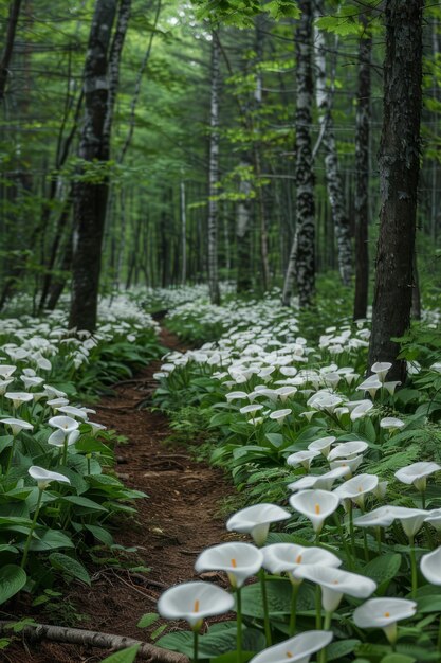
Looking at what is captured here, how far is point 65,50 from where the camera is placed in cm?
1146

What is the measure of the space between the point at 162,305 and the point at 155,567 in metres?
17.5

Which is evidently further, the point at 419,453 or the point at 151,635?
the point at 419,453

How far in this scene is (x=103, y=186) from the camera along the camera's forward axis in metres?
8.88

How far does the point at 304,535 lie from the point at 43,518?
1.31m

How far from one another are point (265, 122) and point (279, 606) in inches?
476

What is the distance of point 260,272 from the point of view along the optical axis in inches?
846

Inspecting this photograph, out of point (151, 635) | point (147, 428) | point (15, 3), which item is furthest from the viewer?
point (15, 3)

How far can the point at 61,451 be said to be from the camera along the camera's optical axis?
3.37 m

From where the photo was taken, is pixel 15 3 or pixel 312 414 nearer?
pixel 312 414

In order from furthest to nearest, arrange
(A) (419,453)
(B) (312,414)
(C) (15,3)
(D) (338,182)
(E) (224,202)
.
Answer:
(E) (224,202) > (D) (338,182) > (C) (15,3) > (B) (312,414) > (A) (419,453)

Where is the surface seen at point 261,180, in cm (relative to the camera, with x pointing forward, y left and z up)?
(1384, -97, 355)

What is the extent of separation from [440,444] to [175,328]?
11580 mm

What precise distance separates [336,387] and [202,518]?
1474mm

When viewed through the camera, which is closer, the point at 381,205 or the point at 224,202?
the point at 381,205

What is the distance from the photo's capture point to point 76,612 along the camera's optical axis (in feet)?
8.59

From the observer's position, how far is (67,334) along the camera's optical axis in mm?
8430

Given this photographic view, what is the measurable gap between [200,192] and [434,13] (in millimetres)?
27476

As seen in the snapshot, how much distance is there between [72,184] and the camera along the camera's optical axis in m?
10.9

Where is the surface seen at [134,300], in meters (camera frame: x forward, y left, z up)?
(22.47, 3.28, 1.19)

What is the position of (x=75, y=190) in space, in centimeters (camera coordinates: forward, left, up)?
(891, 220, 214)

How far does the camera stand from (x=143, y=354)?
1009 centimetres

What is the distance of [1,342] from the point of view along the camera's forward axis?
8047 millimetres
